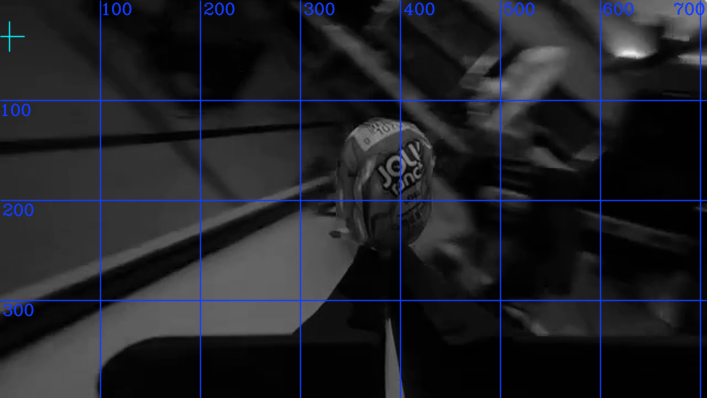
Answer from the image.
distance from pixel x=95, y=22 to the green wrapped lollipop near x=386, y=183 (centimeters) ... 301
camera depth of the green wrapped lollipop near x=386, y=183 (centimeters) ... 9
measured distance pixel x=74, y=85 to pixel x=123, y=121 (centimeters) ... 27
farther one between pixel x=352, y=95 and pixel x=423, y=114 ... pixel x=352, y=95
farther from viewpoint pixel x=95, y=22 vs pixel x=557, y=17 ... pixel x=557, y=17
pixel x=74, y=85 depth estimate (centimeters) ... 173
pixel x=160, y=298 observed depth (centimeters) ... 32
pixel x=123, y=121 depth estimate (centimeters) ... 176
